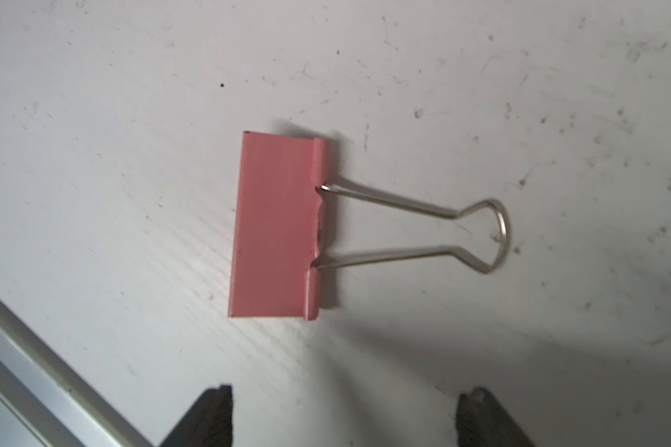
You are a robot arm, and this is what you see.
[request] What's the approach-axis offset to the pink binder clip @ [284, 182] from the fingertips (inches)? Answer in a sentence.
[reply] The pink binder clip @ [284, 182] lies ahead of the gripper tips, along the gripper axis, by 1.9 in.
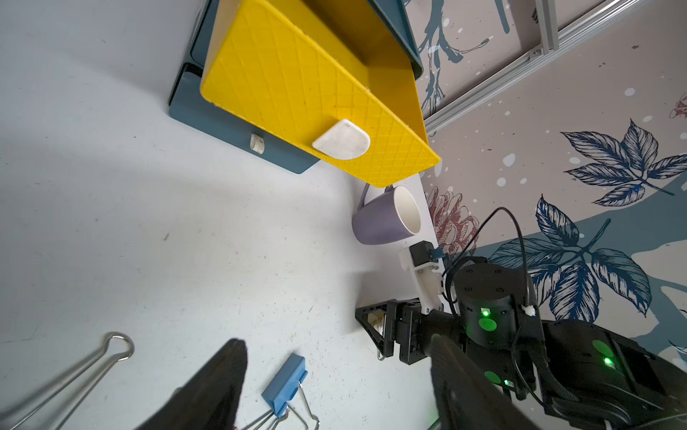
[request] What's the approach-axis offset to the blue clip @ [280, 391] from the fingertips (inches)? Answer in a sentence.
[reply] The blue clip @ [280, 391] lies ahead of the gripper tips, along the gripper axis, by 3.2 in.
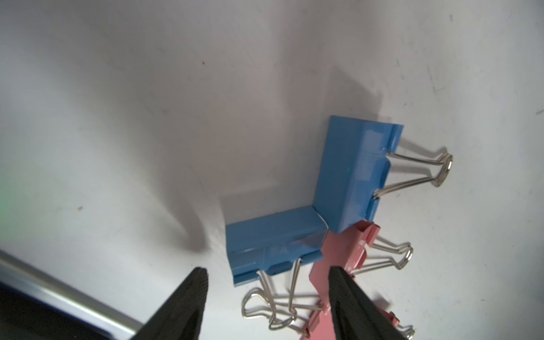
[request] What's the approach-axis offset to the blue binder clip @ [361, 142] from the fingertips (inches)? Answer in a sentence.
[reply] The blue binder clip @ [361, 142] lies ahead of the gripper tips, along the gripper axis, by 0.6 in.
